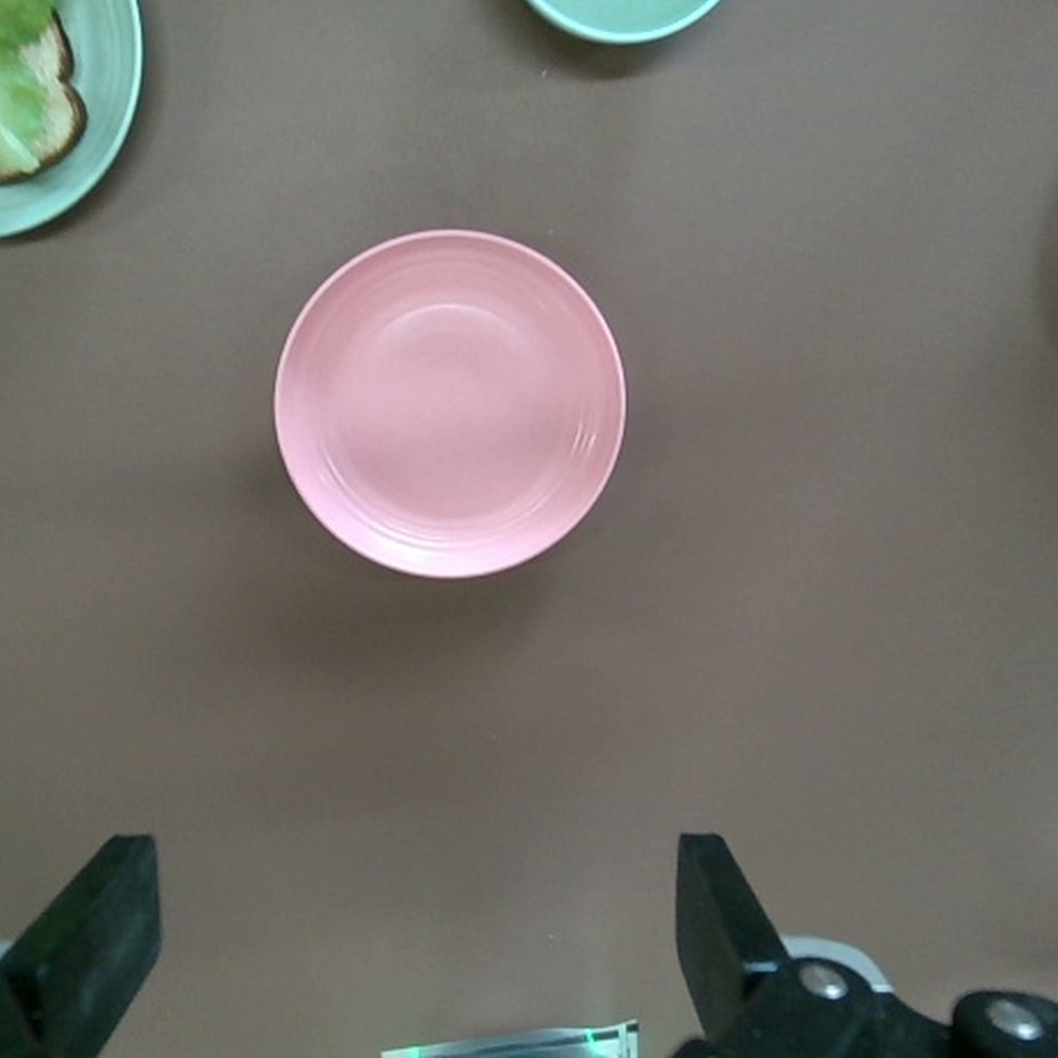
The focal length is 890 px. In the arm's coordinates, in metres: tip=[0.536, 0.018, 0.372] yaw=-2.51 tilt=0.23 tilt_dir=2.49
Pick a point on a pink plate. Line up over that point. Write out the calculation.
Pink plate: pixel (451, 385)
Where the gripper would land: (414, 433)
Error right in the picture ≈ 0.023 m
Error up in the picture ≈ 0.026 m
Picture right, in the arm's axes = (cos(yaw), sin(yaw)) = (cos(-2.51), sin(-2.51)) = (-0.807, -0.590)
Picture up, in the arm's axes = (-sin(yaw), cos(yaw)) = (0.590, -0.807)
Move = error right × picture right + error up × picture up = 0.023 × (-0.807, -0.590) + 0.026 × (0.590, -0.807) = (-0.003, -0.035) m
Target = tip + move = (0.536, 0.018) + (-0.003, -0.035) = (0.533, -0.017) m
Length of the move = √((-0.003)² + (-0.035)²) = 0.035 m
Lined up before the move (within 0.02 m)? 0.035 ≥ 0.02, so no
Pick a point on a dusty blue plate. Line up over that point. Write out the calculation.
Dusty blue plate: pixel (622, 5)
Where the gripper would land: (414, 433)
Error right in the picture ≈ 0.116 m
Error up in the picture ≈ 0.223 m
Picture right, in the arm's axes = (cos(yaw), sin(yaw)) = (cos(-2.51), sin(-2.51)) = (-0.807, -0.590)
Picture up, in the arm's axes = (-sin(yaw), cos(yaw)) = (0.590, -0.807)
Move = error right × picture right + error up × picture up = 0.116 × (-0.807, -0.590) + 0.223 × (0.590, -0.807) = (0.038, -0.248) m
Target = tip + move = (0.536, 0.018) + (0.038, -0.248) = (0.574, -0.230) m
Length of the move = √(0.038² + (-0.248)²) = 0.251 m
Lined up before the move (within 0.02 m)? 0.251 ≥ 0.02, so no
